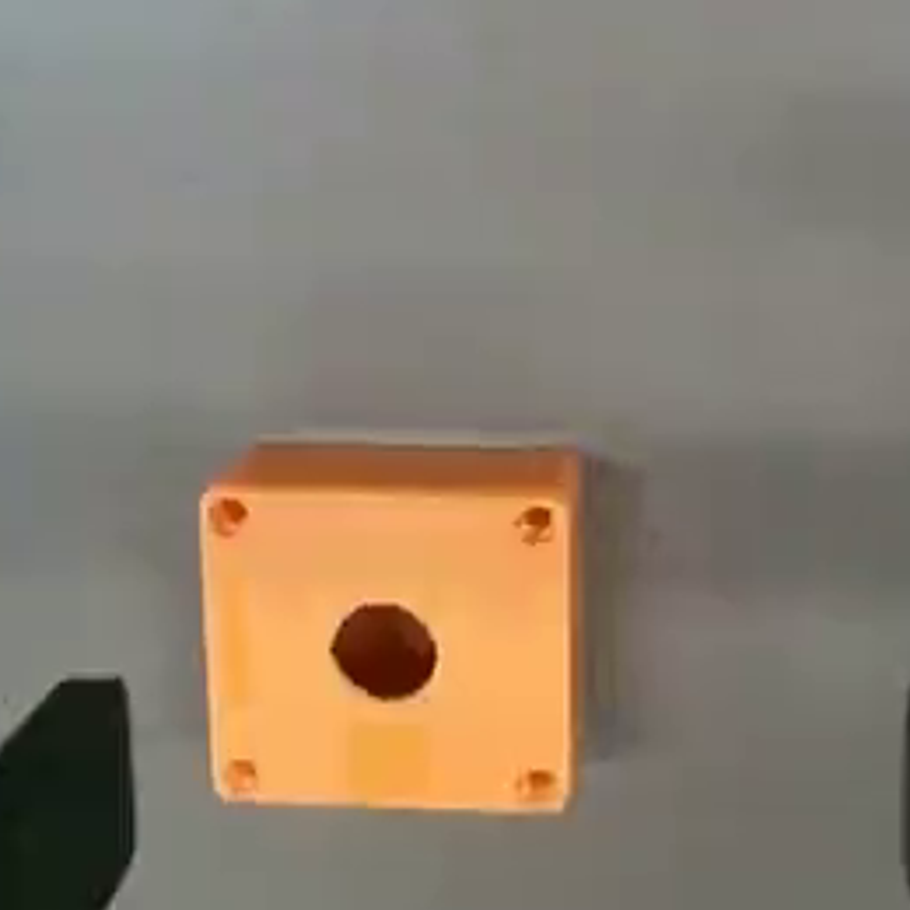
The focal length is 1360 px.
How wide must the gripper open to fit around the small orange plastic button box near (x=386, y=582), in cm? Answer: 7.6 centimeters
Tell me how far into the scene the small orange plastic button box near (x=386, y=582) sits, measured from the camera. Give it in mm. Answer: 275 millimeters
